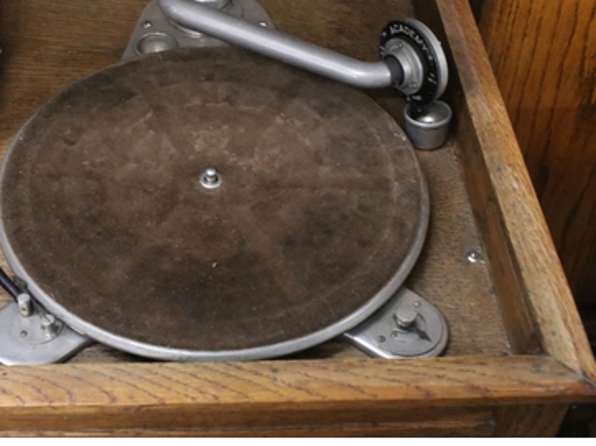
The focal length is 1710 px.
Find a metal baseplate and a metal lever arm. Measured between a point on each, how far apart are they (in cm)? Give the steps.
Metal baseplate: at (402, 329), depth ~ 113.0 cm
Metal lever arm: at (252, 35), depth ~ 127.1 cm
Offset in the image plane ~ 22.5 cm
Depth offset = 127.1 - 113.0 = 14.1 cm
Straight-line distance = sqrt(offset in the image plane**2 + depth offset**2) = sqrt(22.5**2 + 14.1**2) = 26.6 cm
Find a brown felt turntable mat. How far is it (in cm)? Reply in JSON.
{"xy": [198, 239], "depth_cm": 116.3}
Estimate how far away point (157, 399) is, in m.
1.04
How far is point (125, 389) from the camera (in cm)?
104.2
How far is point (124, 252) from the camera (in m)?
1.15
